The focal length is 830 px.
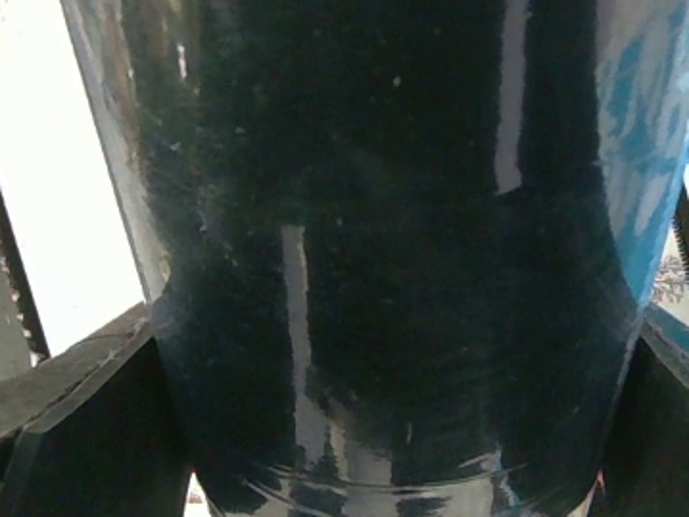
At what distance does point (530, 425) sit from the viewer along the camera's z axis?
0.090 metres

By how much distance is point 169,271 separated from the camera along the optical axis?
85 millimetres

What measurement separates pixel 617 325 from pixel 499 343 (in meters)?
0.017

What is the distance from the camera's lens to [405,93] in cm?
6.1

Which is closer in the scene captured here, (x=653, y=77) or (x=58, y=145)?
(x=653, y=77)

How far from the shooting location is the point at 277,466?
9.7cm

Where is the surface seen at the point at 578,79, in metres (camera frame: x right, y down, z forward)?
(0.018, -0.014, 0.063)

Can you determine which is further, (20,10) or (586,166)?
(20,10)

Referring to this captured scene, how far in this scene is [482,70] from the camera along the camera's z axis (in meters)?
0.060

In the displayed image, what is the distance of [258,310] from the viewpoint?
3.16 inches

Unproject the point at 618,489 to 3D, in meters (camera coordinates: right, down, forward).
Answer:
(0.042, 0.035, 0.128)

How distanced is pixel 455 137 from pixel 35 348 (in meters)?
0.416

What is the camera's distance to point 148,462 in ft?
0.391

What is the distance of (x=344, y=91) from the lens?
61 mm

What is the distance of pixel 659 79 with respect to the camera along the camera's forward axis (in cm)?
6.7

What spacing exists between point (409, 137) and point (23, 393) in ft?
0.190

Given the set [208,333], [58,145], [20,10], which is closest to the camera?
[208,333]

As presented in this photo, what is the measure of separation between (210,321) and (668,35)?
0.051 m

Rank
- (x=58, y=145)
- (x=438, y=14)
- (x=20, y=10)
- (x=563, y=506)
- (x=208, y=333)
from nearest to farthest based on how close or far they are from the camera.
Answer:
(x=438, y=14), (x=208, y=333), (x=563, y=506), (x=58, y=145), (x=20, y=10)

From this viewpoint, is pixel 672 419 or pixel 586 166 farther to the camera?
pixel 672 419

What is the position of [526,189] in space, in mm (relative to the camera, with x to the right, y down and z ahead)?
(15, -6, 69)
